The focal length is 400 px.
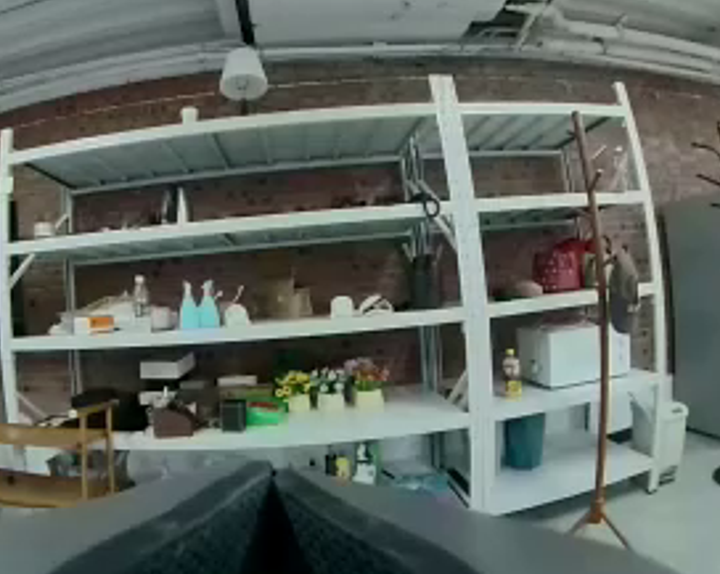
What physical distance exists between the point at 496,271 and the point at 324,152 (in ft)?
3.867

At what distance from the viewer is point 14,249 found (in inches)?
51.65

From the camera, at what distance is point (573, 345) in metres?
1.750

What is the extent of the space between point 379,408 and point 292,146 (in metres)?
1.297

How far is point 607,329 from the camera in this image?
1.439 metres

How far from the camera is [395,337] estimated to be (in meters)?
2.221

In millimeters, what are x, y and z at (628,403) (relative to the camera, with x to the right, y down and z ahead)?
(1762, 747, 2409)

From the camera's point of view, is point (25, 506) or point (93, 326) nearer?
point (25, 506)

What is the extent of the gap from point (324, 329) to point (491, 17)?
6.354 feet

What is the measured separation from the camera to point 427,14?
1915 millimetres

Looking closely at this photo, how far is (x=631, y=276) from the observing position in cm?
131.4

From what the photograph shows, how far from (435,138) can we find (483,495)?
1696 millimetres

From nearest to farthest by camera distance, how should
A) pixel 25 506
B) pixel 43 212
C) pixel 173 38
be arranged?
pixel 25 506 < pixel 43 212 < pixel 173 38

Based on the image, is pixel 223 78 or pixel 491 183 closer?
pixel 223 78

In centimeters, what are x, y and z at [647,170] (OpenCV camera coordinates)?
(203.2, -78.3, 254.0)

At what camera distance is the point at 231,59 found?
1.523m

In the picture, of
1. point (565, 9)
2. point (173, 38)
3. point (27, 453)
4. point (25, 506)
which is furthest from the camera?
point (565, 9)

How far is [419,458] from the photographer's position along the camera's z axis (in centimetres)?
214.8

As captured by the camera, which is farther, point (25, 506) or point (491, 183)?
point (491, 183)

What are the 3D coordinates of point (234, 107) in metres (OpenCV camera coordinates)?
(-0.698, -1.044, 2.096)

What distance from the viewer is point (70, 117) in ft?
6.361

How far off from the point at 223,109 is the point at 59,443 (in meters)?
1.892

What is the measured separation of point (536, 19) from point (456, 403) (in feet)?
7.149
